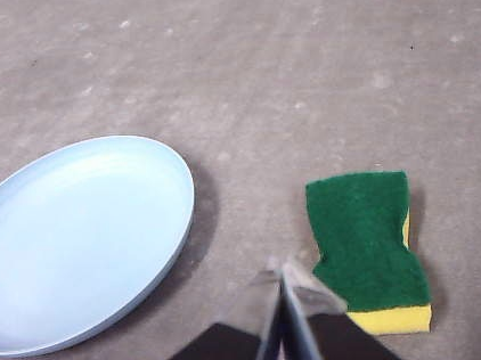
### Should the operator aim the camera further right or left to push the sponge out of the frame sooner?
Left.

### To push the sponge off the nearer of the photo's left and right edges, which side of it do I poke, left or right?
Left.

